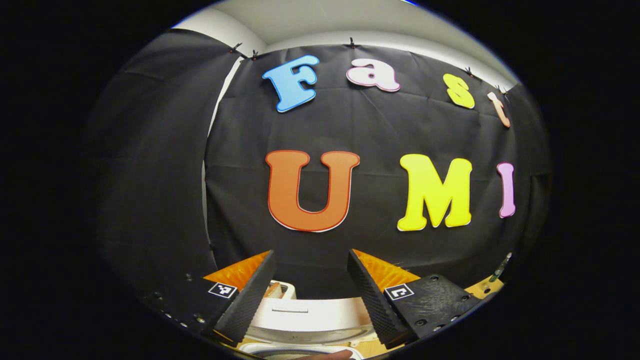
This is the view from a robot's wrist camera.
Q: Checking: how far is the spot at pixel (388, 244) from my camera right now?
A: I'd say 46.5 cm.
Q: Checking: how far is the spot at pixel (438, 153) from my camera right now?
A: I'd say 47.4 cm.
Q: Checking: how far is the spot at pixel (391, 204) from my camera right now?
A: I'd say 48.4 cm.
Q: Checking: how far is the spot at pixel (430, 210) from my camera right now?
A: I'd say 45.9 cm.
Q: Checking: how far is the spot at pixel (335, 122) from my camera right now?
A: I'd say 53.4 cm.
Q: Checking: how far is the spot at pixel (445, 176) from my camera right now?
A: I'd say 46.5 cm.
